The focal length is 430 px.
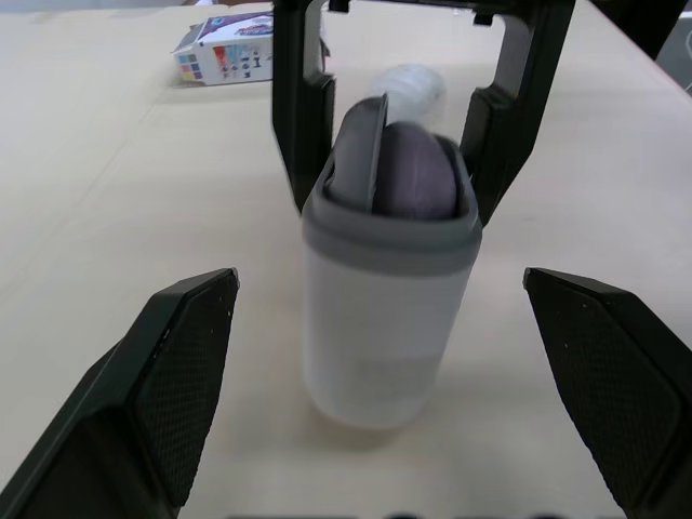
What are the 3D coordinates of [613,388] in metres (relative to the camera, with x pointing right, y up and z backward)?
(0.046, -0.022, -0.072)

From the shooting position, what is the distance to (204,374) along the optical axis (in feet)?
0.259

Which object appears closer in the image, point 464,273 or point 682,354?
point 682,354

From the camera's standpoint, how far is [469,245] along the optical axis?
0.092 meters

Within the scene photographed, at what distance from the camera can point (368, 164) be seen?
92 millimetres

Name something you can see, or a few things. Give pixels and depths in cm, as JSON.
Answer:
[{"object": "pack", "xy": [226, 49], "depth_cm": 32.4}, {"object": "case", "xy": [383, 313], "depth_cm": 9.8}]

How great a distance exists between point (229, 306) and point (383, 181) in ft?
0.145

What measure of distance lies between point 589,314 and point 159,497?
0.264ft

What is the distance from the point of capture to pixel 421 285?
0.302ft

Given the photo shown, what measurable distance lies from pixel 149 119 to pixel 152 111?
1.2cm

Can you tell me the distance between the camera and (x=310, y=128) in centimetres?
12.5

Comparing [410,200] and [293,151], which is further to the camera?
[293,151]

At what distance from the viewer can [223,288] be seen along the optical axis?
0.300 ft

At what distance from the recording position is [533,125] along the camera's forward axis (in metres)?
0.118

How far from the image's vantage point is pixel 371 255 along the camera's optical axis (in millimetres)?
91

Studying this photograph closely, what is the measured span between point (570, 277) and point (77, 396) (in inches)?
3.72

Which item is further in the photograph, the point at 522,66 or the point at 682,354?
the point at 522,66

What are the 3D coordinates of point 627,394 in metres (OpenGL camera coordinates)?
(0.046, -0.022, -0.068)
